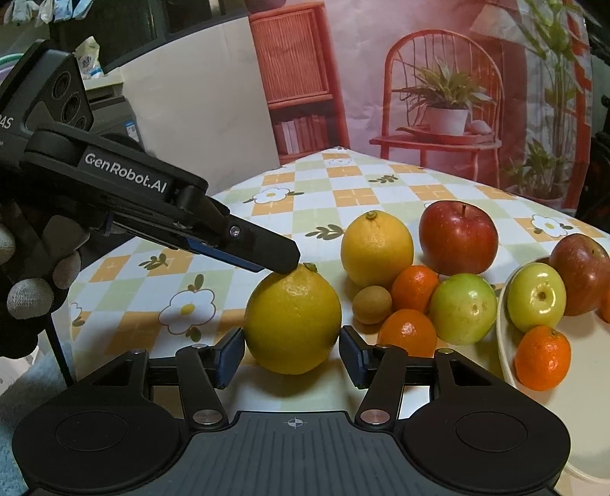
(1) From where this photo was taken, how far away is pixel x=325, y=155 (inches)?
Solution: Depth: 21.7 inches.
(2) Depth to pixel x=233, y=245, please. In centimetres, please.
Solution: It's roughly 12.7 centimetres from the lens.
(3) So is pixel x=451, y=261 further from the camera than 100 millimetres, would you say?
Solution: Yes.
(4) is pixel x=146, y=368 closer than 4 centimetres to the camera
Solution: No.
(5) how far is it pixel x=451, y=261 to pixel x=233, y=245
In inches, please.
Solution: About 6.3 inches apart.
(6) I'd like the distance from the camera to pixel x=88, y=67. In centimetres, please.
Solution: Around 79.9 centimetres.
